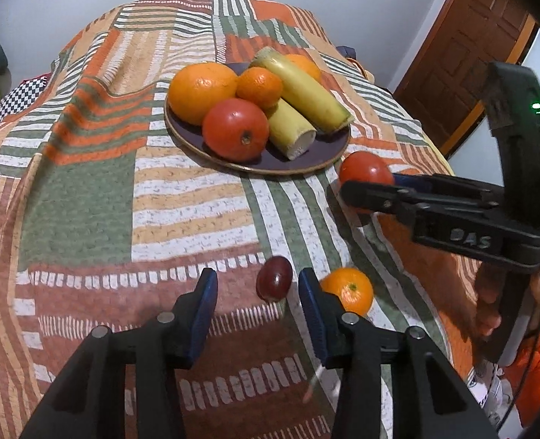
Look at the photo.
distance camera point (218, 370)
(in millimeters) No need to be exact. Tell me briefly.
Point (218, 370) sits about 102 mm away.

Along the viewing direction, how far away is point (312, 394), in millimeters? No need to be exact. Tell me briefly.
Maybe 99 mm.

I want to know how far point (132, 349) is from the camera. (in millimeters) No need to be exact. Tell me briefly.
Close to 60 mm.

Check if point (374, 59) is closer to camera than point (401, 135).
no

